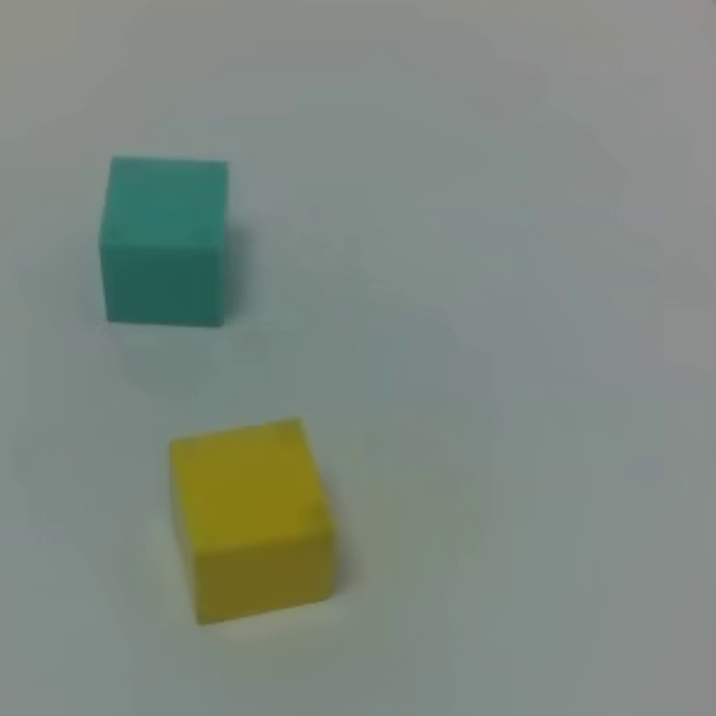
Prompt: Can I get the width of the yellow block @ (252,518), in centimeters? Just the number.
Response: 4

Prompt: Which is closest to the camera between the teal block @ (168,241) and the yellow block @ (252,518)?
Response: yellow block

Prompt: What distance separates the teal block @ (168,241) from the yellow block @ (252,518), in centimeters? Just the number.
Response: 12

